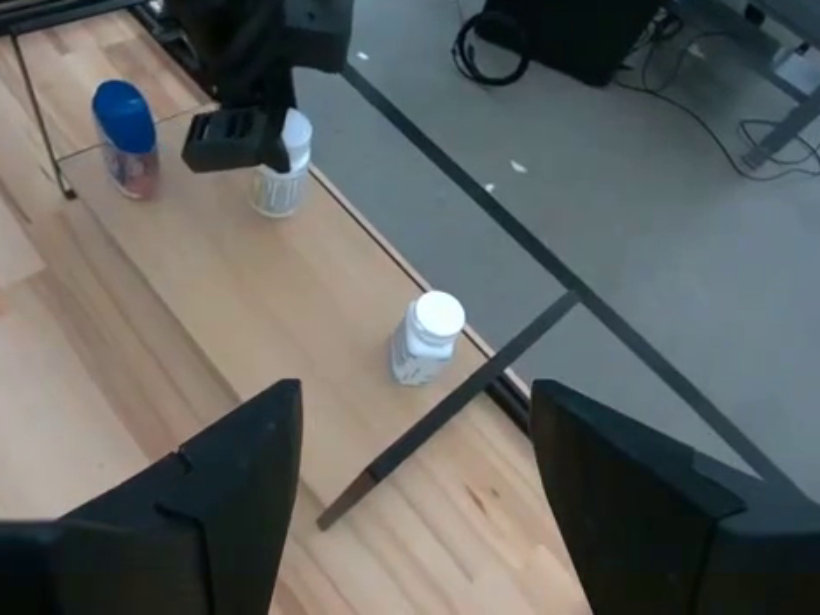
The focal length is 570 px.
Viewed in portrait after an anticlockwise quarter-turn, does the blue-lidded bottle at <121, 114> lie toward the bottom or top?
bottom
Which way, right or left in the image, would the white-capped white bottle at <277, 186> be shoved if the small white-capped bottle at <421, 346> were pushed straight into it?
left
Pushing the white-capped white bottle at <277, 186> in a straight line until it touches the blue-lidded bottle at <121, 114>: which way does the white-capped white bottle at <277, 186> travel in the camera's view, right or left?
left
